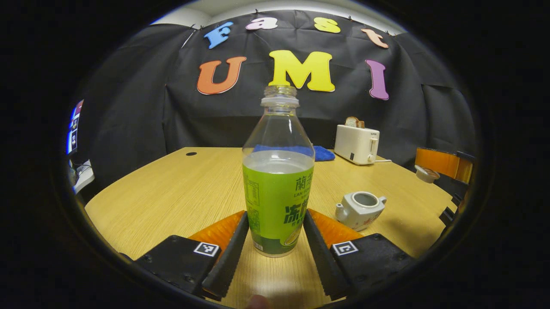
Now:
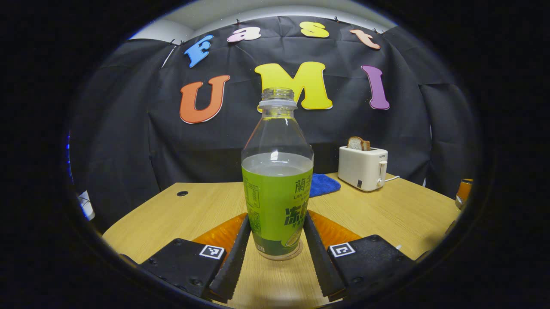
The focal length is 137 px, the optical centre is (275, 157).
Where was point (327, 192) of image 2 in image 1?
[322, 160]
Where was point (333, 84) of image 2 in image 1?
[337, 72]
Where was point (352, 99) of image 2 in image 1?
[353, 86]
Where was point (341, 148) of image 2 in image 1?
[338, 126]
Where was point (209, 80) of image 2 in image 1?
[227, 60]
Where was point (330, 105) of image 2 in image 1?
[332, 89]
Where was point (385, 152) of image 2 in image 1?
[377, 131]
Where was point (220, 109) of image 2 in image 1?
[235, 84]
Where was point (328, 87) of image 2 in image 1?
[333, 74]
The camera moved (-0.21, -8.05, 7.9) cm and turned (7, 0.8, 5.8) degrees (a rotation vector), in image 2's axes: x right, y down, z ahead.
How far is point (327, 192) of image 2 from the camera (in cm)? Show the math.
Same point in image 1: (322, 160)
Lens distortion: too large to triangulate
Estimated depth: about 41.5 cm
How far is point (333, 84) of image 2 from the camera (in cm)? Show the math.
Same point in image 1: (337, 72)
Lens distortion: too large to triangulate
Estimated depth: about 53.7 cm
